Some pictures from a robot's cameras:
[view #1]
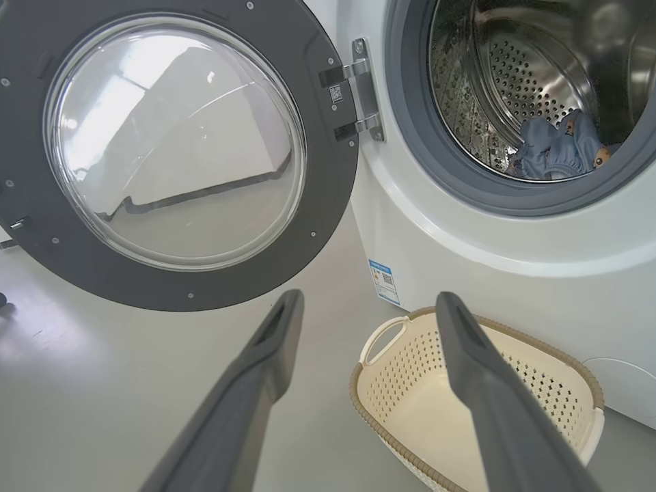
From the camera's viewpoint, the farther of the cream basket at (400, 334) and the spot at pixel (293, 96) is the cream basket at (400, 334).
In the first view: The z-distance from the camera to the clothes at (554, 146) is 45 cm.
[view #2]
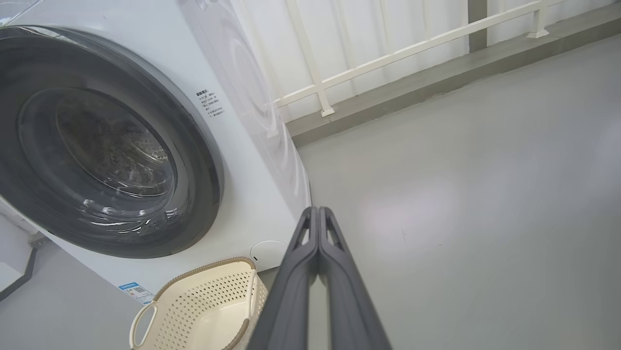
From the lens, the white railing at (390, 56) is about 109 cm away.
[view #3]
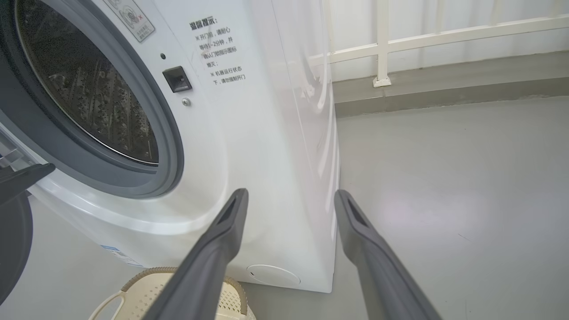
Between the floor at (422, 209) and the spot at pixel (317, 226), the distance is 36 cm.
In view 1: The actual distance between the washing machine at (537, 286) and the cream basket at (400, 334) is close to 20 cm.
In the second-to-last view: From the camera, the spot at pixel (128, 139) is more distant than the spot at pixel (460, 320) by 6 cm.
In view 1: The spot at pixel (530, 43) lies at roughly 53 cm from the camera.
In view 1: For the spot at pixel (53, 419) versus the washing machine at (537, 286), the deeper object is the spot at pixel (53, 419).
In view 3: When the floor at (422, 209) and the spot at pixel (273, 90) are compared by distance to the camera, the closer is the spot at pixel (273, 90).
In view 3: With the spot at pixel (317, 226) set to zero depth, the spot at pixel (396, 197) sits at 27 cm.
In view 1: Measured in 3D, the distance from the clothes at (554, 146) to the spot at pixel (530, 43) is 22 cm.
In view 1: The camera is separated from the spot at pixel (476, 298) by 49 cm.
